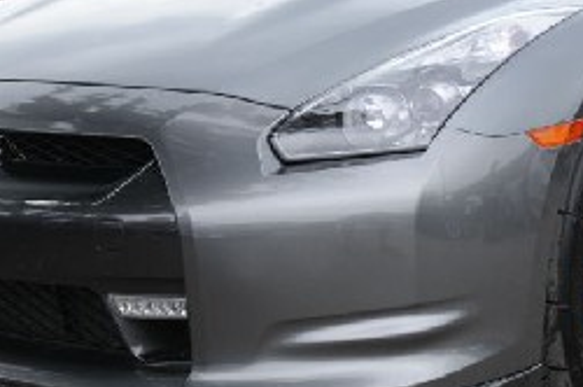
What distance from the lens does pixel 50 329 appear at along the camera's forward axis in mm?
2725

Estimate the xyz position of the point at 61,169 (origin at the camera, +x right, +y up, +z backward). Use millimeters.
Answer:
(-409, 45, -2684)

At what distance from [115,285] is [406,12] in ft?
2.57

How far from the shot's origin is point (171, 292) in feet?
8.42

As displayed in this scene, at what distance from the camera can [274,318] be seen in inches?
99.7

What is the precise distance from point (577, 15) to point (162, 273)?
0.97 metres

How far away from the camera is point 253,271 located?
2.52m

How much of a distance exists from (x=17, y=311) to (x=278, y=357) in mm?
514

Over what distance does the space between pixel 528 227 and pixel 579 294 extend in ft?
0.68

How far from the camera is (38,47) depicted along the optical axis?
3001 millimetres

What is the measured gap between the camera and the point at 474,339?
2.58 m

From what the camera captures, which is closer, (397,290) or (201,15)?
(397,290)

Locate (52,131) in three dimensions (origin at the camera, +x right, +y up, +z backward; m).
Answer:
(-0.42, 0.11, -2.66)

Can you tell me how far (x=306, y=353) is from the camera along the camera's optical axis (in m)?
2.55

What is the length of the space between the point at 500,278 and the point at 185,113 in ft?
2.04

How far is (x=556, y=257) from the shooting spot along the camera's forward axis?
8.79 ft

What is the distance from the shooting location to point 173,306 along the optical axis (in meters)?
2.58

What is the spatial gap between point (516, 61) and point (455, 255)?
0.41m

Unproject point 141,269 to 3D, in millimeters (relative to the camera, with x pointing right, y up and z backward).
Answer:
(-254, -128, -2553)

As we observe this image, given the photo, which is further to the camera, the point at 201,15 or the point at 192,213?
the point at 201,15

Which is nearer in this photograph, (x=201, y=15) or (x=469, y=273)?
(x=469, y=273)
